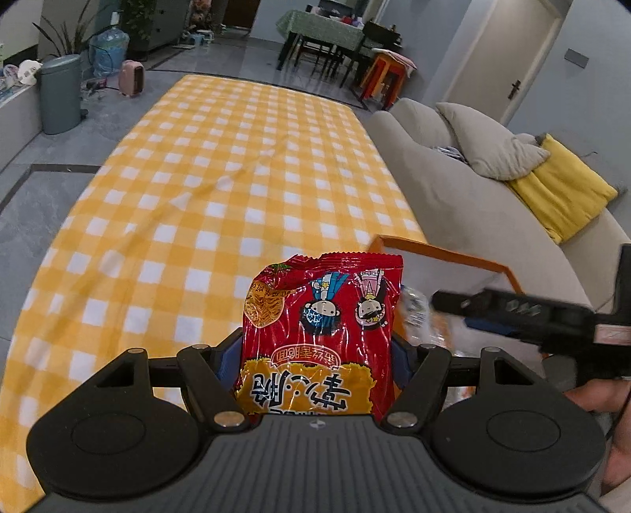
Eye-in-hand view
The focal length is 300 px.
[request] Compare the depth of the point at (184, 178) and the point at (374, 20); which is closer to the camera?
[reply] the point at (184, 178)
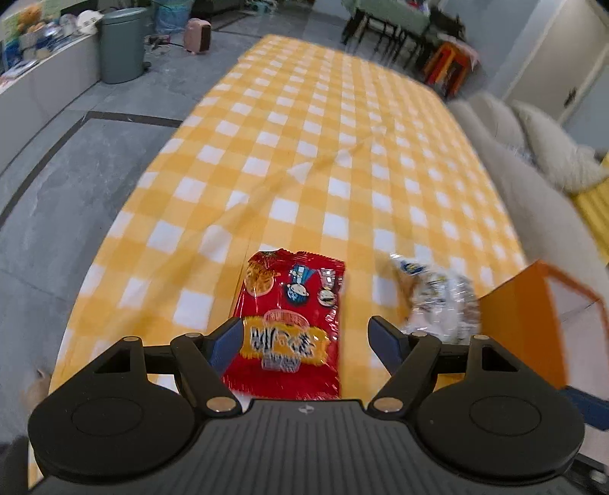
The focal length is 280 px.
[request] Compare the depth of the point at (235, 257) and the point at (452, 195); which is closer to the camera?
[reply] the point at (235, 257)
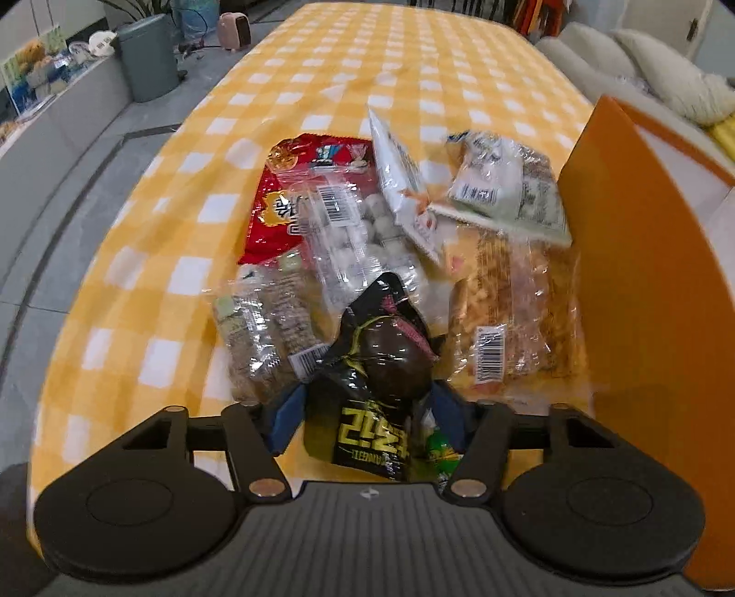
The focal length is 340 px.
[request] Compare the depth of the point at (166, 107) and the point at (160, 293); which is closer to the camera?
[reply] the point at (160, 293)
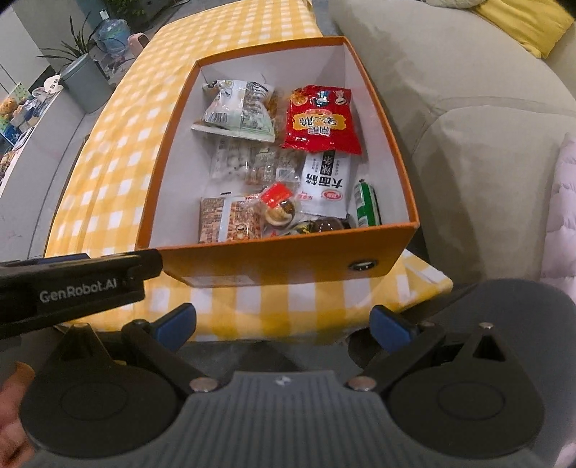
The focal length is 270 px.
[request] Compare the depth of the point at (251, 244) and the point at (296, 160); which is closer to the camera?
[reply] the point at (251, 244)
